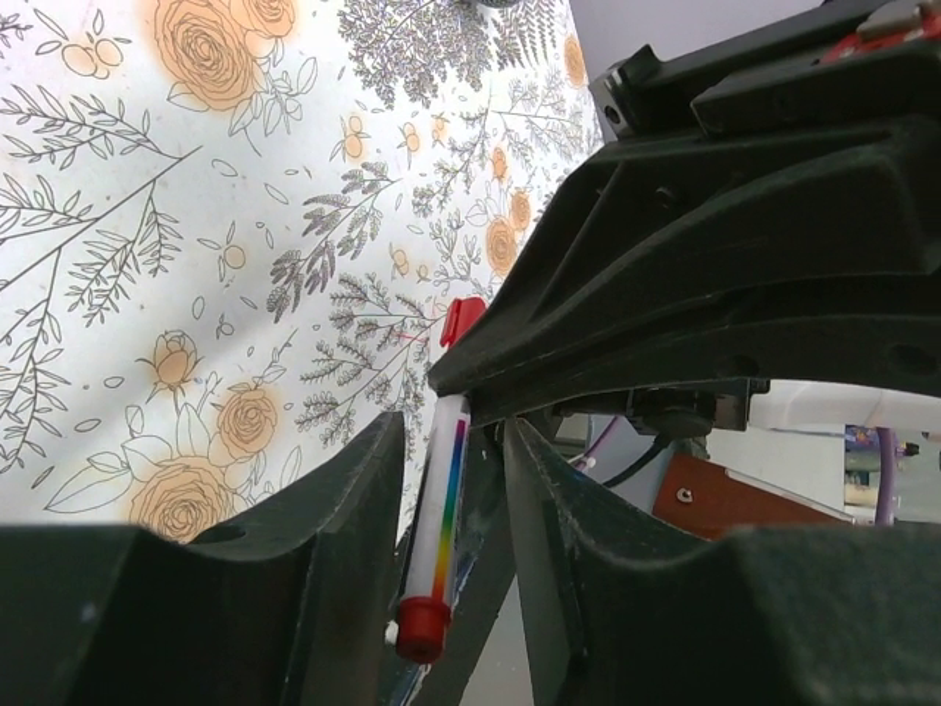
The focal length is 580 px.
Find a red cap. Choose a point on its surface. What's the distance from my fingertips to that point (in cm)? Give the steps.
Where the fingertips would meet: at (453, 428), depth ≈ 14.9 cm
Red cap: at (422, 618), depth ≈ 10.3 cm
Forward = object depth - fingertip depth = 10.3 - 14.9 = -4.6 cm
Right of the fingertips ≈ -0.5 cm
Down from the fingertips ≈ 2.9 cm
Total distance = √(forward² + right² + down²) = √((-4.6)² + (-0.5)² + 2.9²) = 5.5 cm
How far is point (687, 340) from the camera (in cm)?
12.7
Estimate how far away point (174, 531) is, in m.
0.20
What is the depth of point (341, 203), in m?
0.27
